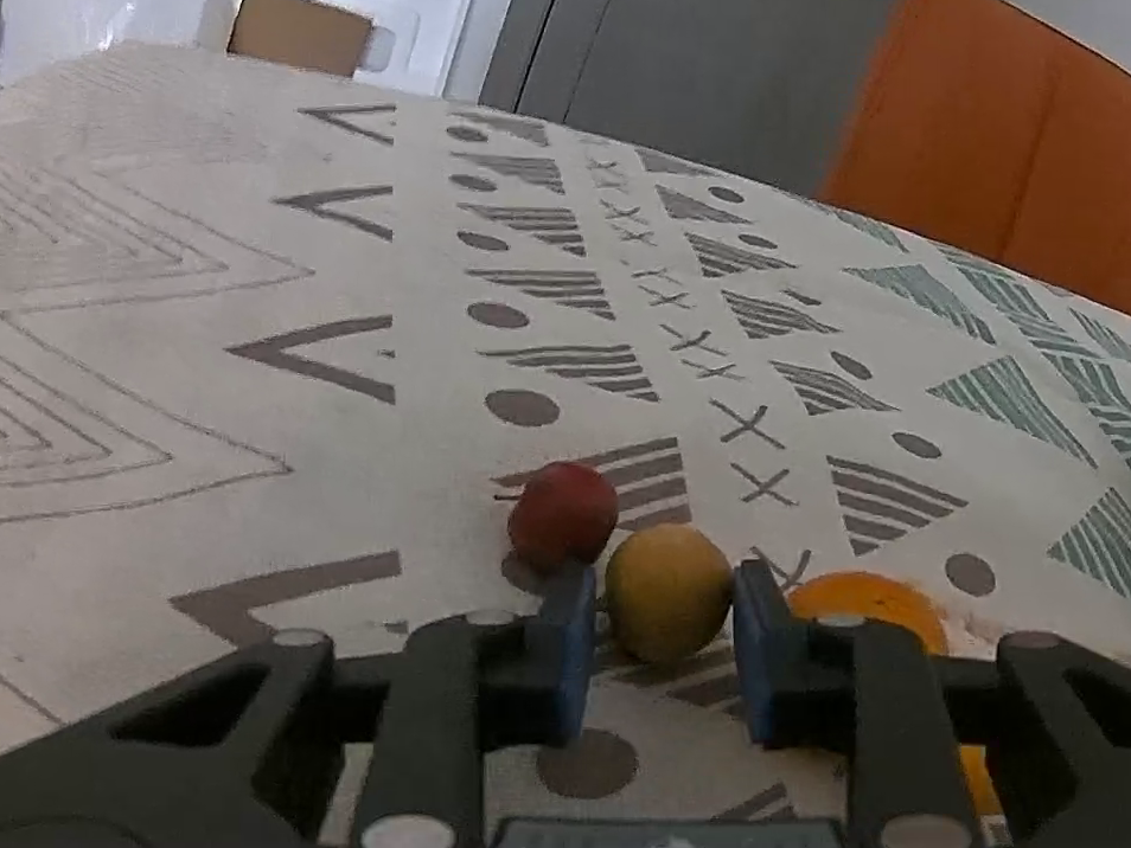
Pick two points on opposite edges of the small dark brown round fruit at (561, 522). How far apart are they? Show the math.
Physical size ≈ 2.4 cm
Endpoints: (535, 570), (591, 469)
Size in pixels = √((591 − 535)² + (570 − 469)²) = 115 px
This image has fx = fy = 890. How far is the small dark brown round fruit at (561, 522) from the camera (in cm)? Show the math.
Depth = focal length × physical size / size in pixels = 890 × 2.4 / 115 = 18.6 cm
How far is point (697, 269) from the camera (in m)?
0.33
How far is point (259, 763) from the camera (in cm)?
6.6
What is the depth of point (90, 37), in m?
1.16
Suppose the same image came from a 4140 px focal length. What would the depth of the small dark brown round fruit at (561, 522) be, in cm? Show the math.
Depth = focal length × physical size / size in pixels = 4140 × 2.4 / 115 = 86.4 cm
